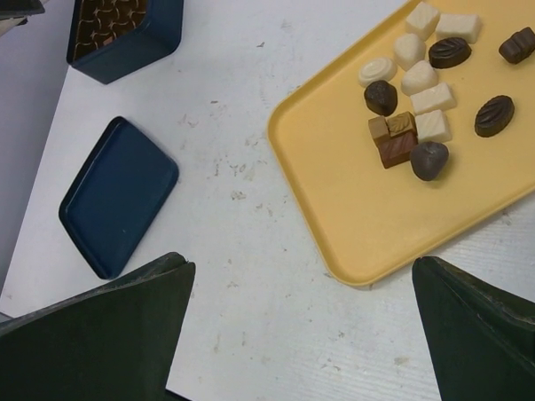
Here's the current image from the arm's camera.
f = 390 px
The along-axis distance from the fingertips to the cream cube near [459, 26] works out to 0.26 meters.
Relative to the end effector, the cream cube near [459, 26] falls on the right.
The TCP must translate sideways to align with the chocolate near [495, 114], by 0.15 meters to the right.
Measured left/right from the fingertips, the yellow tray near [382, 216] sits 0.07 meters to the right.
